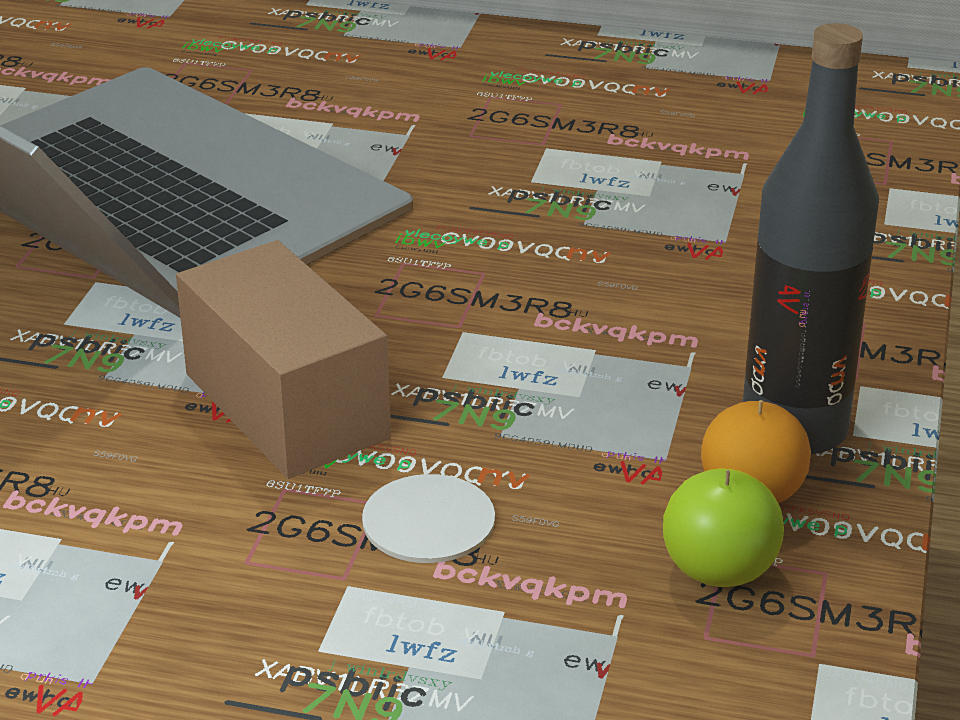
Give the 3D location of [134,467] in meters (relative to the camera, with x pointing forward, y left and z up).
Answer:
(1.348, 0.238, -0.074)

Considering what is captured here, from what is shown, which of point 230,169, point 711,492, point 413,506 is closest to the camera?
point 711,492

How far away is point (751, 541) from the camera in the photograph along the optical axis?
1205 millimetres

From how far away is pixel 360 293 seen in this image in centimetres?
153.0

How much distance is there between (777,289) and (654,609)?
23.1 centimetres

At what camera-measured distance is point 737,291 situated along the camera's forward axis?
153.2cm

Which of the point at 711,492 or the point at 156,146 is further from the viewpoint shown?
the point at 156,146

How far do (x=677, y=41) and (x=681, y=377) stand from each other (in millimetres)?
567

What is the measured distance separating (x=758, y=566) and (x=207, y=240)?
57.4 centimetres

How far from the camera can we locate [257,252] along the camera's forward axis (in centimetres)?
141.2

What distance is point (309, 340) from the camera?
51.91 inches

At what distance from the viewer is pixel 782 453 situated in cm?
127.1

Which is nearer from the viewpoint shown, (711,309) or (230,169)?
(711,309)

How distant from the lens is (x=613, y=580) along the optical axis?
125.1cm

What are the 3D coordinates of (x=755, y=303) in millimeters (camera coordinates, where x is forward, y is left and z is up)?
(1324, -186, 38)

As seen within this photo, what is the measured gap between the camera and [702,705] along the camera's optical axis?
1159 millimetres

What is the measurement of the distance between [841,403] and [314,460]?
1.194 feet
